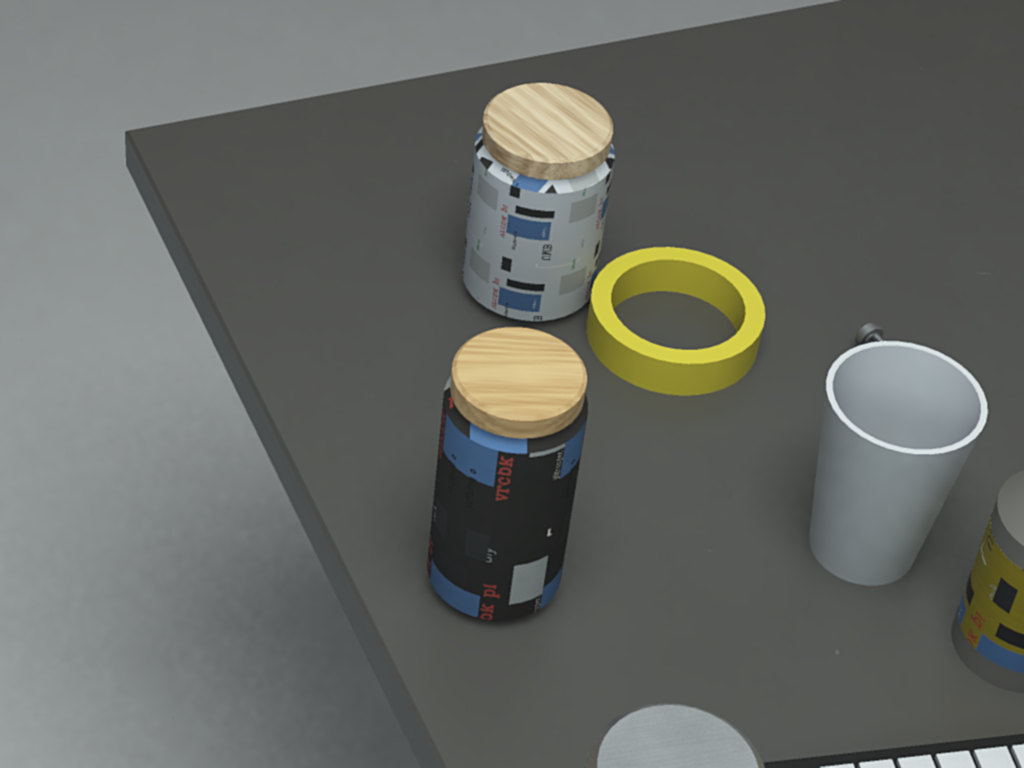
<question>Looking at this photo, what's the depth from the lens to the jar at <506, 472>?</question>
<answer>38.9 in</answer>
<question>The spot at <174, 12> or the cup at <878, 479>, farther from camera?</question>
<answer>the spot at <174, 12></answer>
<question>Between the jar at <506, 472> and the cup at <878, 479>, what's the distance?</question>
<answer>7.3 in</answer>
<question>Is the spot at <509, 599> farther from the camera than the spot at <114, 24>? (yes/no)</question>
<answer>no</answer>
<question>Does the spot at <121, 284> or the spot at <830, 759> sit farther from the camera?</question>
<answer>the spot at <121, 284></answer>
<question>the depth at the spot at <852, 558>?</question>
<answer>43.0 in</answer>
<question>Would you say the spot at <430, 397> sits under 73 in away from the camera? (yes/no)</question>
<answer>yes</answer>
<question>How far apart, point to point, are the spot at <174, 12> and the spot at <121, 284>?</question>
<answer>18.7 in</answer>
